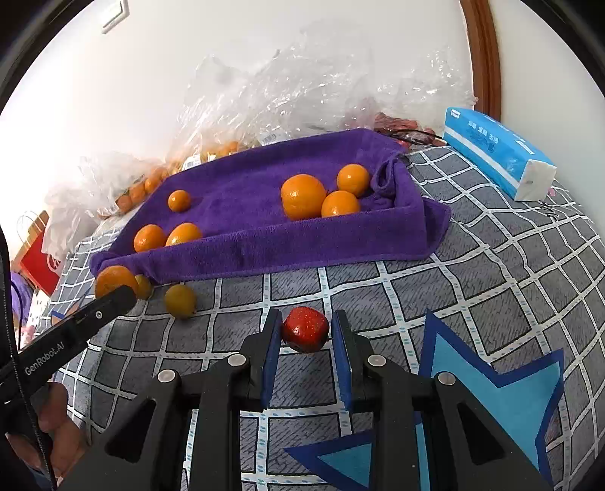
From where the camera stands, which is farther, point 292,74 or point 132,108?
point 132,108

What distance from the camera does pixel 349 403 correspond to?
6.1cm

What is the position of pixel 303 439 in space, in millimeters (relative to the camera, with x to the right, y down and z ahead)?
(-2, 90, 89)

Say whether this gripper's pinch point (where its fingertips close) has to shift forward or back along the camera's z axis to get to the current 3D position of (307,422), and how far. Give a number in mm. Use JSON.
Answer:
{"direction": "back", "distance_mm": 32}

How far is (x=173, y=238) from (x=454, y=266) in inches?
9.18

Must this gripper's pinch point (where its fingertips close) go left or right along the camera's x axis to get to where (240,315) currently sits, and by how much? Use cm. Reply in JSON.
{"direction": "left", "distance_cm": 4.7}

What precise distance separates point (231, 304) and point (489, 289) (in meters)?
0.18

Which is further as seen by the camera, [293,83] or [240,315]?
[293,83]

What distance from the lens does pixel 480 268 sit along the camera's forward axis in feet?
0.42

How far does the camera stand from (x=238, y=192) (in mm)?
282

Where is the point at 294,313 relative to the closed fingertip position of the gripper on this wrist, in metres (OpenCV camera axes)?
(-0.007, -0.009, -0.019)

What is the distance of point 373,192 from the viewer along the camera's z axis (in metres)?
0.21

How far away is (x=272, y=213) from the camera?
230mm

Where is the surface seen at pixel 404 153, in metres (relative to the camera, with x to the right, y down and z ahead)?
(0.118, -0.126, 0.245)

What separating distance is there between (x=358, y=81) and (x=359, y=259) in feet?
0.83

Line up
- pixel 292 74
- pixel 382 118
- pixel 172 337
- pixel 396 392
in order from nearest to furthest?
pixel 396 392, pixel 172 337, pixel 292 74, pixel 382 118

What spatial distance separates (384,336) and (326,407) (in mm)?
51

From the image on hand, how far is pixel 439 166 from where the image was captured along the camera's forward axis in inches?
9.22

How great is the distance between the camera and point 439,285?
0.13 m

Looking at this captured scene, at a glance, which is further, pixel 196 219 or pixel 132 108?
pixel 132 108

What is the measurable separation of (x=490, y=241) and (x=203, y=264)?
23.0 centimetres

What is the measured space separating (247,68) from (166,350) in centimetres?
46.9

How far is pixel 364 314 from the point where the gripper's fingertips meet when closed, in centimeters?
3.4

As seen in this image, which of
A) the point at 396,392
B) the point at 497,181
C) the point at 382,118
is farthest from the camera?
the point at 382,118

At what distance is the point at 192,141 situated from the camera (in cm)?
36.0

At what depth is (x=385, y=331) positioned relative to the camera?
125 mm

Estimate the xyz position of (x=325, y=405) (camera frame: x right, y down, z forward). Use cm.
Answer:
(1.0, 7.6, 10.3)
